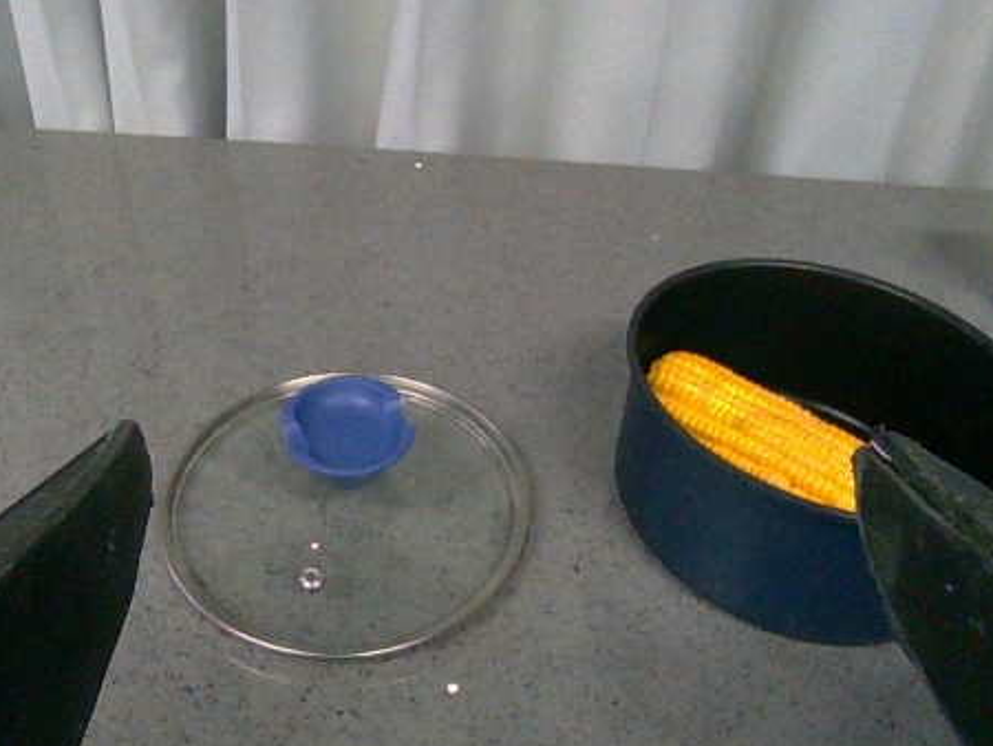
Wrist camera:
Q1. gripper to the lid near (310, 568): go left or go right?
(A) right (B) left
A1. B

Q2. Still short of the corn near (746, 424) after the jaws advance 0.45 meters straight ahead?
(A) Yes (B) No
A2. B

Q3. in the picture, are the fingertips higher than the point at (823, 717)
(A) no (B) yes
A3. B

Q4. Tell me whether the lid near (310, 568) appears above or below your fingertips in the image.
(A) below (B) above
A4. A

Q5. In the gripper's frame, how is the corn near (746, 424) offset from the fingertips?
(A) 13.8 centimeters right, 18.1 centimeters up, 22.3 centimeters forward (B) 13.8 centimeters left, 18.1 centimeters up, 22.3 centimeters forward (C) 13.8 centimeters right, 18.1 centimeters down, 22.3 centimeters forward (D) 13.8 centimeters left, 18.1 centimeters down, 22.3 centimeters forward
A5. C

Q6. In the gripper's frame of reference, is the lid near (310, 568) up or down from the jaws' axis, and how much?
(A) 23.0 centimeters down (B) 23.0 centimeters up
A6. A

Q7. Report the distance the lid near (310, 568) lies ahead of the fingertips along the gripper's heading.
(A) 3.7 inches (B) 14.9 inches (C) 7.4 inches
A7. C

